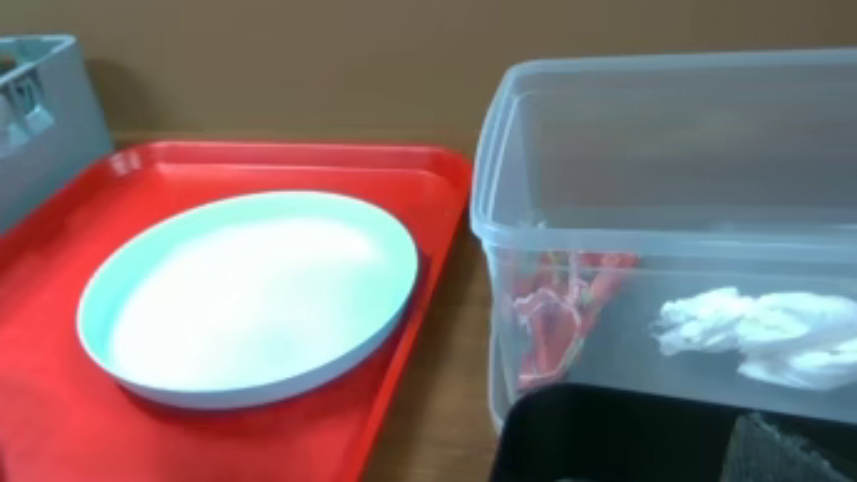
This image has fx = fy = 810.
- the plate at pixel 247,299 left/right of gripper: left
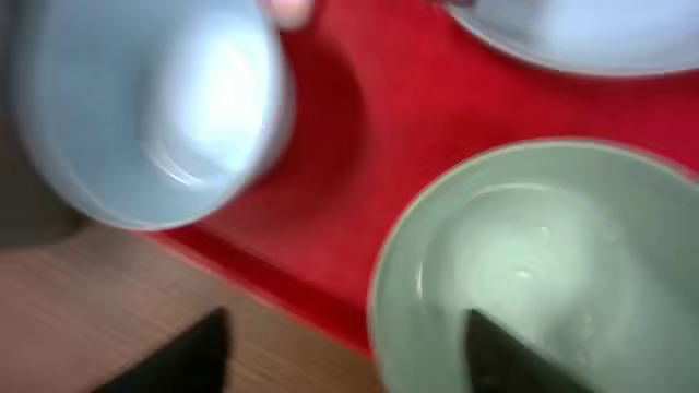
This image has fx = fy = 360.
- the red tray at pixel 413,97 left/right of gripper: right
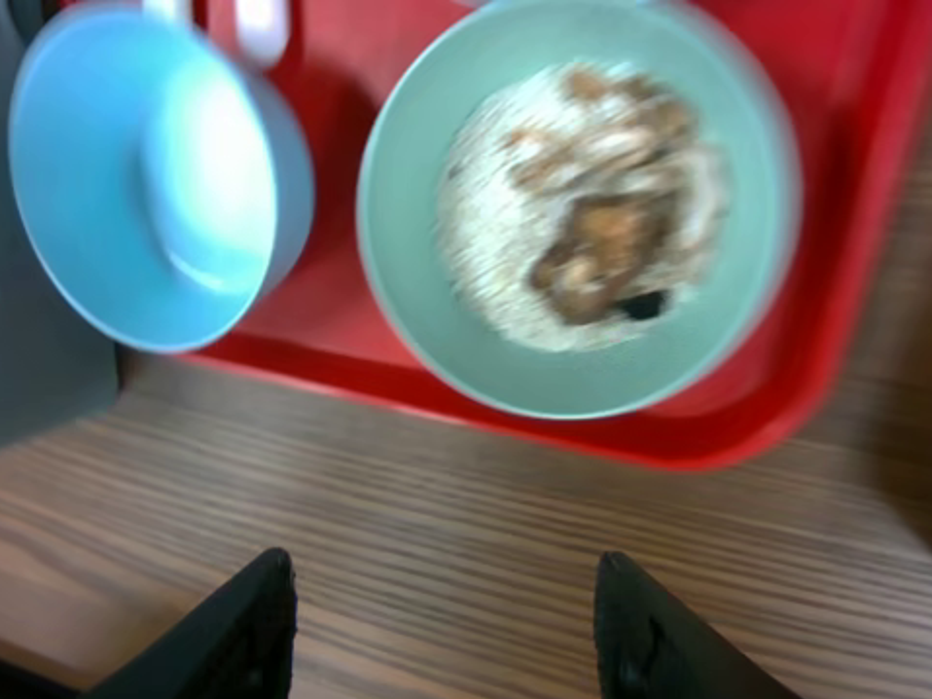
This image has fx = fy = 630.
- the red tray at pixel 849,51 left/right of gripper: right
